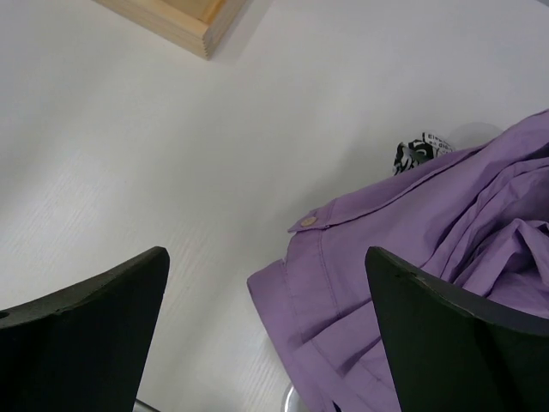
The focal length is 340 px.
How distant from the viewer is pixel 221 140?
418mm

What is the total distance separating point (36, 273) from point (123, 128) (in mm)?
196

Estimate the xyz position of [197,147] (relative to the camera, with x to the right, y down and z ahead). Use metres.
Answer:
(-0.095, -0.076, 0.415)

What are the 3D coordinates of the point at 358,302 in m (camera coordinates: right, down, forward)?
(0.065, 0.072, 0.258)

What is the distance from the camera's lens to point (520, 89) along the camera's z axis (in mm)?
460

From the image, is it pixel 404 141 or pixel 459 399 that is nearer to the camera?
pixel 459 399

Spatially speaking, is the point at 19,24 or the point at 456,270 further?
the point at 19,24

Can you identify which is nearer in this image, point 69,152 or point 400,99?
point 69,152

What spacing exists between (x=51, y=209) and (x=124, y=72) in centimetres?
18.9

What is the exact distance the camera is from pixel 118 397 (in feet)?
0.336

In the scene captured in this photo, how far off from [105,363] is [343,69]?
440mm

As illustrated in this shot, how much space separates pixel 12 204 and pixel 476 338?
0.474 m

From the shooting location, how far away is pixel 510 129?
22.6cm

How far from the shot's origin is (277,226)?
41.1cm

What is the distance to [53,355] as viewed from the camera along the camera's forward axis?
2.82 inches

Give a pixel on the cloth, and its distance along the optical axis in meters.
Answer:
(412,249), 0.240 meters

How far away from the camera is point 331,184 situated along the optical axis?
42.2 cm

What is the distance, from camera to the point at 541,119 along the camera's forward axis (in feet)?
0.724
